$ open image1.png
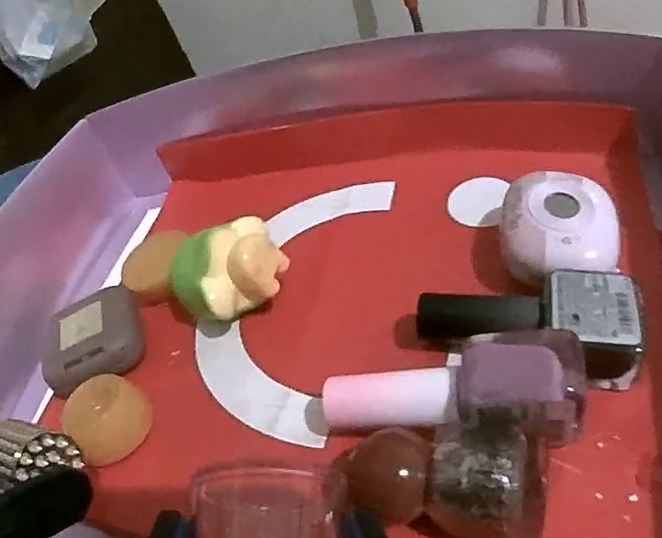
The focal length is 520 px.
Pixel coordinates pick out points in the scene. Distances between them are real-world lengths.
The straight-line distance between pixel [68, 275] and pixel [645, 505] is 28.6 cm.
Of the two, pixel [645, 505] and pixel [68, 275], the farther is pixel [68, 275].
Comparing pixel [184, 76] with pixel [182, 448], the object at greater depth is pixel [184, 76].
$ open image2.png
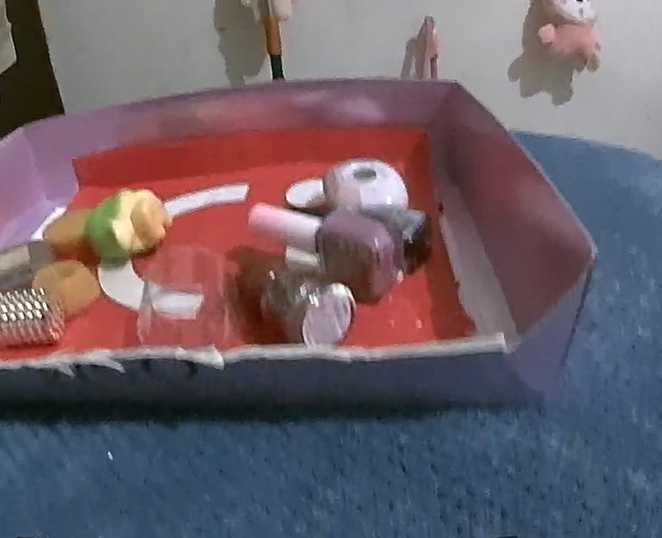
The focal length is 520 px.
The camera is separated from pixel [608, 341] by 21.3 cm.
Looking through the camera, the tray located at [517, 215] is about 21.9 cm away.
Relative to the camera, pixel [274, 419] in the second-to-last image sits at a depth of 17.3 cm.
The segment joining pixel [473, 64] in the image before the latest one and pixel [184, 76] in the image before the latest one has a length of 139.3 cm.
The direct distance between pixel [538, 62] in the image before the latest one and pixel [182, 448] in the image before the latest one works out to 22.2 cm.
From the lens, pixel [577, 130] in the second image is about 134.9 cm away.
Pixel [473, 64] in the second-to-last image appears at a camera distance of 21.8 cm.
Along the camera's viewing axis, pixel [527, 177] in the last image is 20.5 cm out.
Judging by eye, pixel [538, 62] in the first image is 20.8 cm from the camera.
